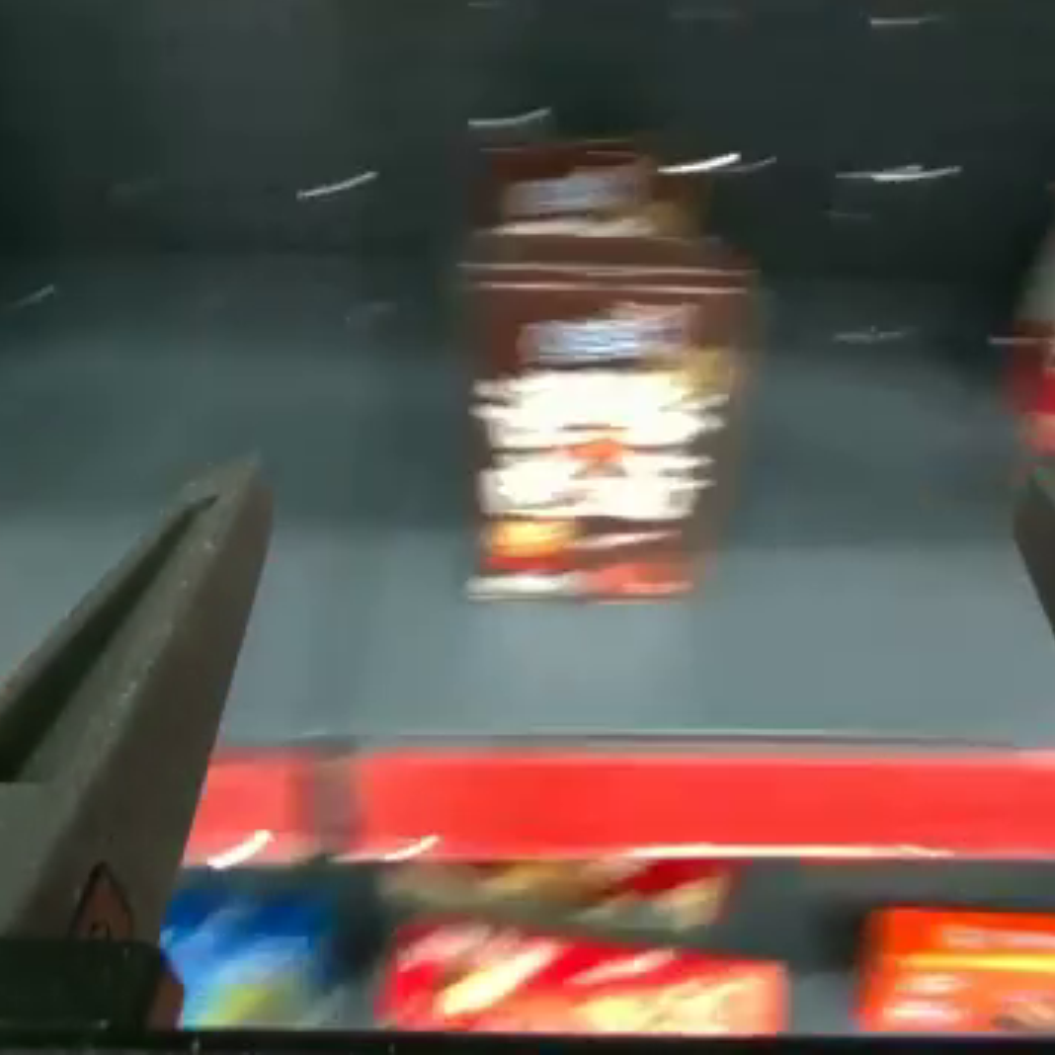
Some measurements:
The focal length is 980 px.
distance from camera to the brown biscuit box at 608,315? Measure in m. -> Depth: 0.299 metres.
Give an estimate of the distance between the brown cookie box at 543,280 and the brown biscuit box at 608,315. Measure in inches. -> They're about 0.9 inches apart.
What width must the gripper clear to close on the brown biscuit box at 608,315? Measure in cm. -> Probably around 8.5 centimetres.
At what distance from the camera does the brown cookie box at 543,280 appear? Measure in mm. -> Looks like 297 millimetres.
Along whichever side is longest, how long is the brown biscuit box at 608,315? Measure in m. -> That's around 0.129 metres.
